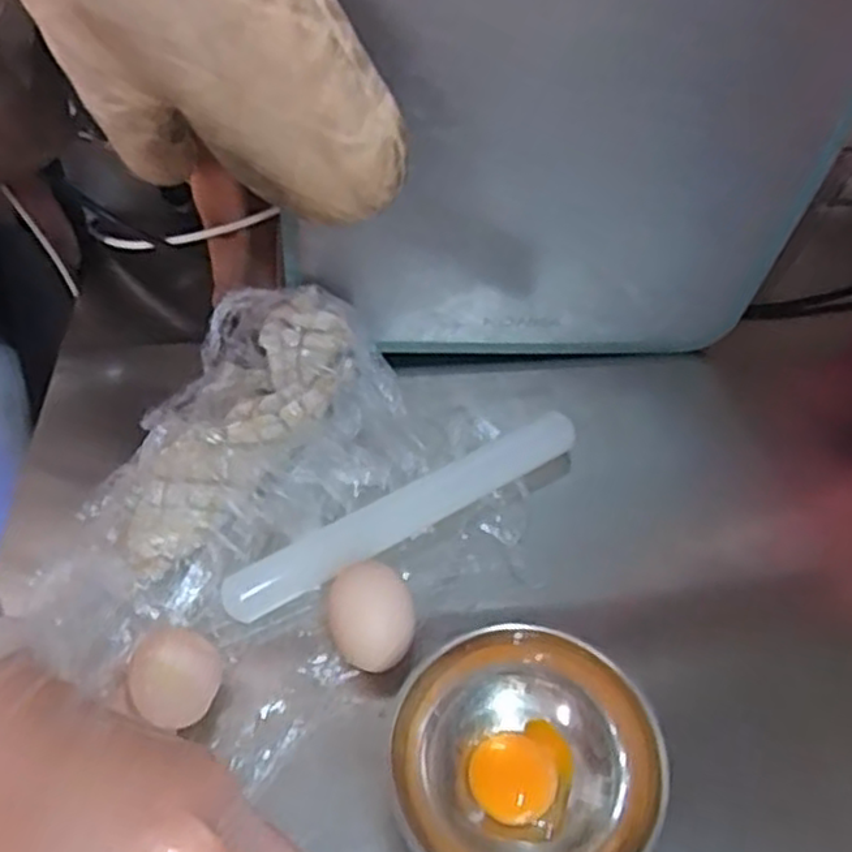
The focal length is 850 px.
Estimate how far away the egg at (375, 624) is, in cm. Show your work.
Opposite edges: (369, 560), (370, 674)
Physical size ≈ 5.7 cm
Size in pixels = √((370 - 369)² + (674 - 560)²) = 114 px
Distance = focal length × physical size / size in pixels = 850 × 5.7 / 114 = 42.5 cm
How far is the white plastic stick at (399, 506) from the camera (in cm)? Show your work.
Opposite edges: (224, 607), (572, 423)
Physical size ≈ 21.6 cm
Size in pixels = √((572 - 224)² + (607 - 423)²) = 394 px
Distance = focal length × physical size / size in pixels = 850 × 21.6 / 394 = 46.6 cm
